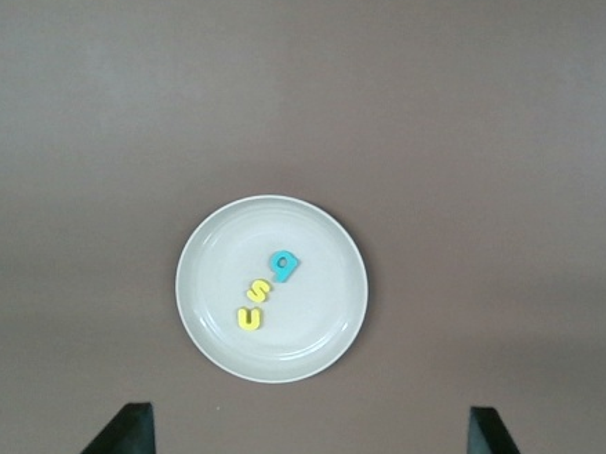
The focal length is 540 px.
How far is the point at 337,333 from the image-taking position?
564 mm

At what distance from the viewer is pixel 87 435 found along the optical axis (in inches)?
24.95

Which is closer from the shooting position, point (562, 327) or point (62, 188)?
point (562, 327)

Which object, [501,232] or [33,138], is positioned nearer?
[501,232]

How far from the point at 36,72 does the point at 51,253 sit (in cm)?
19.3

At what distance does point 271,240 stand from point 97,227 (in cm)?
19.1

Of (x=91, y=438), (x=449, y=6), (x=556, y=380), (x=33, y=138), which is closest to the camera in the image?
(x=449, y=6)

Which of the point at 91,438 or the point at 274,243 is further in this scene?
the point at 91,438

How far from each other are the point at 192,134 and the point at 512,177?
33.5 centimetres

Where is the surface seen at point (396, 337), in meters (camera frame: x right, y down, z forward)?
(0.102, 0.119, 0.569)

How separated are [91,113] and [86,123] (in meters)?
0.012

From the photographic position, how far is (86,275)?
606 mm

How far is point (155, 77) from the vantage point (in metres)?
0.567

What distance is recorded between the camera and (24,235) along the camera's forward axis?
610 mm

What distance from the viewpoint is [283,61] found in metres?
0.547

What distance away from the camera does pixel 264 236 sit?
0.567m

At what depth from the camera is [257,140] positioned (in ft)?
1.840

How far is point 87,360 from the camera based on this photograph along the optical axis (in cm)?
62.1

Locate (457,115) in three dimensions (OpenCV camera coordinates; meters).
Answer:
(0.157, -0.114, 0.530)

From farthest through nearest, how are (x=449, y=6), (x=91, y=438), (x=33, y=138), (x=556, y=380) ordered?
(x=91, y=438) > (x=33, y=138) > (x=556, y=380) > (x=449, y=6)

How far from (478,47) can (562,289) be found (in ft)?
0.869

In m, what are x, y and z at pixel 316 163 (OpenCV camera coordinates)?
(0.015, -0.066, 0.556)

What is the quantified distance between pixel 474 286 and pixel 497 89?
0.205 metres
